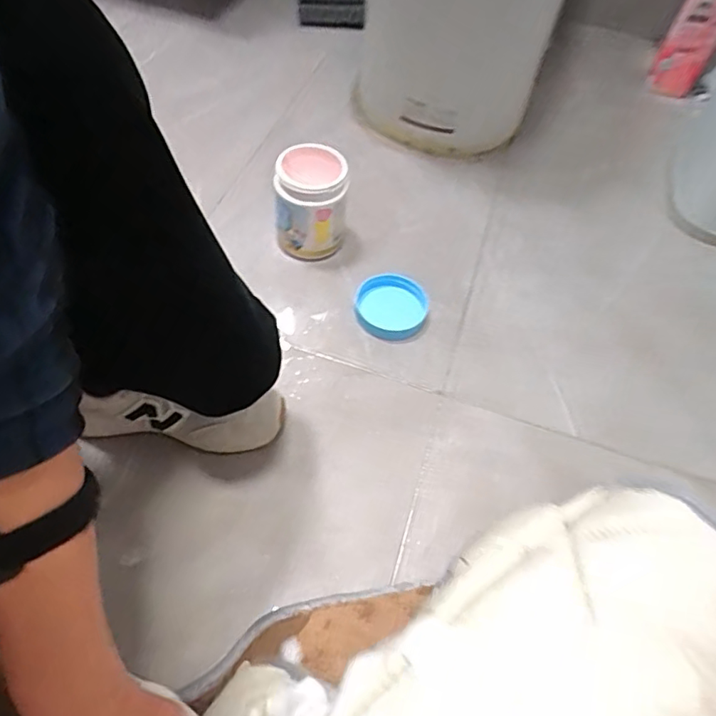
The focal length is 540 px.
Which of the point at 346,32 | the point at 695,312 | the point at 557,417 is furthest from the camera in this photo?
the point at 346,32

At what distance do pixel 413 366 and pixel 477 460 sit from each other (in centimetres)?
13.8

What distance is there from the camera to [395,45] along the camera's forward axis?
930 millimetres

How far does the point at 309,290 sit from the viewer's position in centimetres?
71.0

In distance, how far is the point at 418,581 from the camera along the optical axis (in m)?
0.527

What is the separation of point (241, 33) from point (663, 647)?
43.68 inches

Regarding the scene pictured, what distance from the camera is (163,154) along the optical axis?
0.312 metres

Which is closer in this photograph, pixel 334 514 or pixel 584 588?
pixel 584 588

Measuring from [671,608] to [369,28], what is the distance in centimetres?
92.7

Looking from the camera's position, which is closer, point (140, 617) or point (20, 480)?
point (20, 480)

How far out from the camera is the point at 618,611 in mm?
316

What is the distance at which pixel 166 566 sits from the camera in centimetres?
51.7

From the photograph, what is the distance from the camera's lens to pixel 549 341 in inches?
28.12

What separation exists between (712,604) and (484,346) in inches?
16.30

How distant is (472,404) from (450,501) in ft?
0.404

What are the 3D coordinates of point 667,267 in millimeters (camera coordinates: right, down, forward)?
(428, -126, 747)

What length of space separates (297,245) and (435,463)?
34.1 centimetres

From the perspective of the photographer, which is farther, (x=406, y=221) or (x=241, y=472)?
(x=406, y=221)

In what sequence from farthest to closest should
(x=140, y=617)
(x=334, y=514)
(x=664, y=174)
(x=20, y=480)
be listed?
(x=664, y=174) → (x=334, y=514) → (x=140, y=617) → (x=20, y=480)

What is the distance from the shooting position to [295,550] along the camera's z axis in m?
0.544

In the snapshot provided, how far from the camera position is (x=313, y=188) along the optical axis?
0.664 metres

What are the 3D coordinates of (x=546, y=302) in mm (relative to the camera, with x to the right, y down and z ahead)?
(259, -76, 743)

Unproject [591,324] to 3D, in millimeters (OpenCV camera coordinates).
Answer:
(311, -44, 720)
